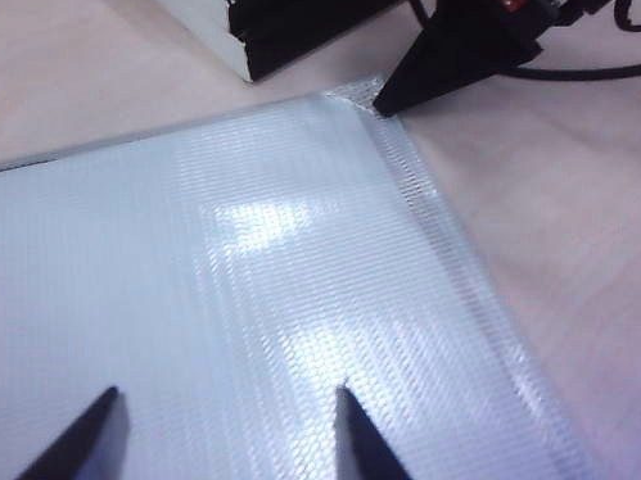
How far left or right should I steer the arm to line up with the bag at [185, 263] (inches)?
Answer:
Roughly 1.4 in left for the bag at [185, 263].
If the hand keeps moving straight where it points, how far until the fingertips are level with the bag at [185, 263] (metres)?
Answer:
Approximately 0.140 m.
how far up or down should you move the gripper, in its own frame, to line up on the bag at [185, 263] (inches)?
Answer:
You'd move 3.1 in down.
